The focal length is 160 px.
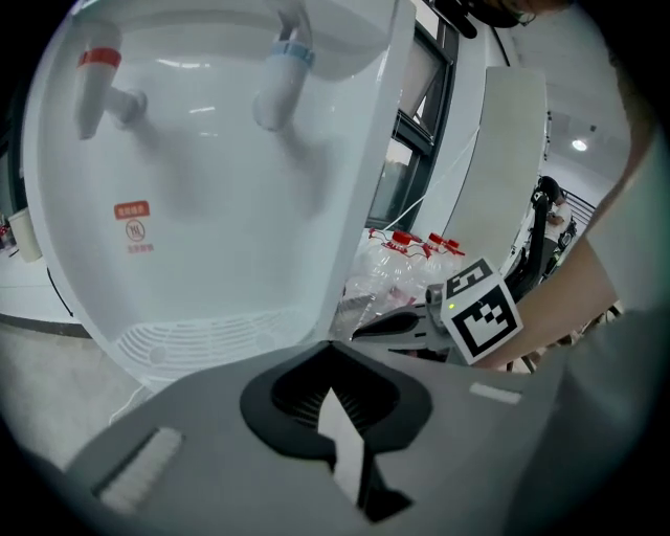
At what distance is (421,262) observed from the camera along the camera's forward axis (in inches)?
20.11

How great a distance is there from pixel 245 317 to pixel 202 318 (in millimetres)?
48

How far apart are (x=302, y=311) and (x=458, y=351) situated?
17.8cm

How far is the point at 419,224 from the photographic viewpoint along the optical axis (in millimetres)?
1093

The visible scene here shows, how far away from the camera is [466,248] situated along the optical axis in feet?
2.682

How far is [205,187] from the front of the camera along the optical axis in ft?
0.299

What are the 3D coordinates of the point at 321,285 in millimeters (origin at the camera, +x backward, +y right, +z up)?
(-171, -10, -22)

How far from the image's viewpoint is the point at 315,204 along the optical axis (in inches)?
5.37

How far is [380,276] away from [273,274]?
45.8 cm

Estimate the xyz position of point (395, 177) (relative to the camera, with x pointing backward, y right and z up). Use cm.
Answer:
(-113.3, 51.9, 70.9)

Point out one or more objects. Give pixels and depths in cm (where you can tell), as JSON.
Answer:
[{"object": "red tap", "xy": [99, 73]}, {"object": "ribbed drip grille", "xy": [199, 337], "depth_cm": 12.4}, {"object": "blue tap", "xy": [286, 65]}]

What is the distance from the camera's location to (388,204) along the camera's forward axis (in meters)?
1.281

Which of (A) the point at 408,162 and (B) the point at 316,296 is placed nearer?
(B) the point at 316,296

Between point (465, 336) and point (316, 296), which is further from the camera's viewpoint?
point (316, 296)

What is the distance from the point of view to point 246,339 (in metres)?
0.142

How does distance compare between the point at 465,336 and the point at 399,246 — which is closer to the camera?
the point at 465,336

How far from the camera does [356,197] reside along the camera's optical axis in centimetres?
12.7

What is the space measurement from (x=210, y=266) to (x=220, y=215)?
4.8 cm
